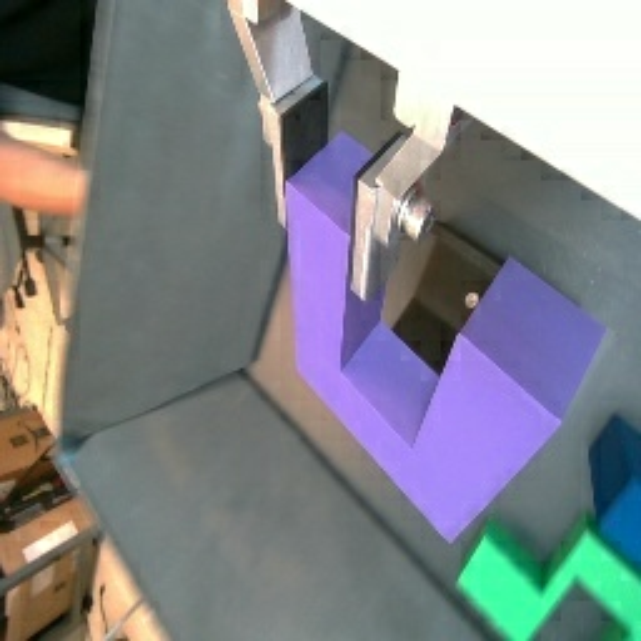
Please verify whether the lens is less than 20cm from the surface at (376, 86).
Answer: no
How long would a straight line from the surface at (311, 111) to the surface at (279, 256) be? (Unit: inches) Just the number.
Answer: 12.2
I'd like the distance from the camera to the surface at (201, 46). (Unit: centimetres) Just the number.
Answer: 36.0
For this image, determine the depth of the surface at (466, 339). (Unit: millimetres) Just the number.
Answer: 105
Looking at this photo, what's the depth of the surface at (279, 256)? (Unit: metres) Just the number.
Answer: 0.438
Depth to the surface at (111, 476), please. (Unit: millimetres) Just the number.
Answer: 454
